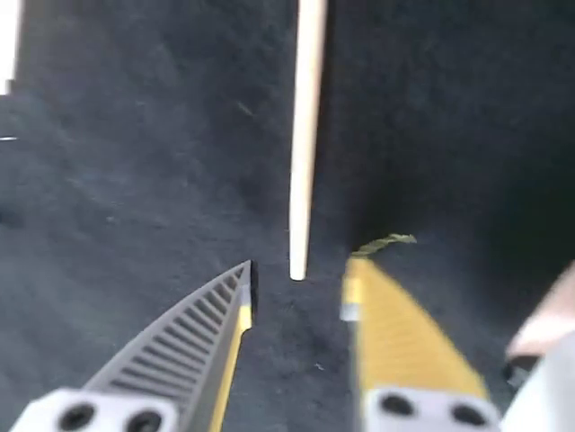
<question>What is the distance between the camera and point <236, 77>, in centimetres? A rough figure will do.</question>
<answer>12</answer>
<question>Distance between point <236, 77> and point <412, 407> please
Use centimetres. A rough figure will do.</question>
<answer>10</answer>
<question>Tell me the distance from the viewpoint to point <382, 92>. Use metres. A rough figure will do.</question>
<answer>0.11</answer>
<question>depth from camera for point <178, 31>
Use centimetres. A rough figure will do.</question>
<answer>12</answer>
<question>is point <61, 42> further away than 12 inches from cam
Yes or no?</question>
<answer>no</answer>
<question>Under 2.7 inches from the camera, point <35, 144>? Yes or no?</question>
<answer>no</answer>
